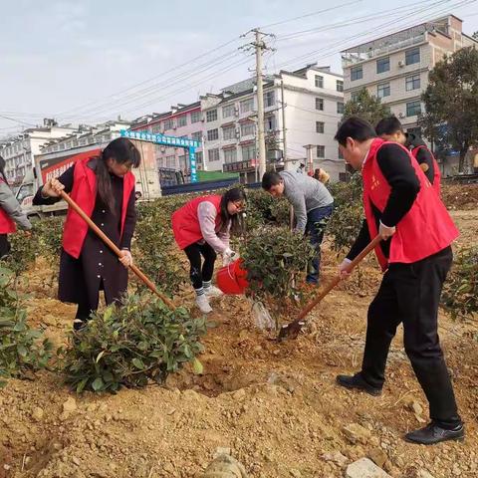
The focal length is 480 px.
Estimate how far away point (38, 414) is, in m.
2.311
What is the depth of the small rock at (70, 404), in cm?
232.6
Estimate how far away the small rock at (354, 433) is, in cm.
232.7
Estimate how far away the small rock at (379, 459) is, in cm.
221.5
